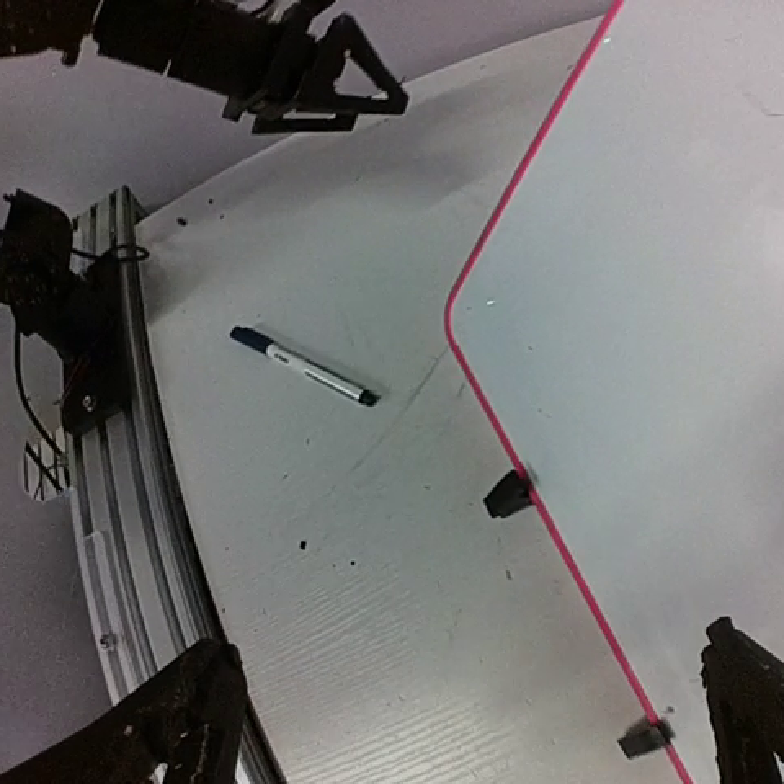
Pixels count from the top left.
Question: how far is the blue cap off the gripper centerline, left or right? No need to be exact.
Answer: 0.18 m to the left

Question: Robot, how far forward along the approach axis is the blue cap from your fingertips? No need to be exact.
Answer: Approximately 0.34 m

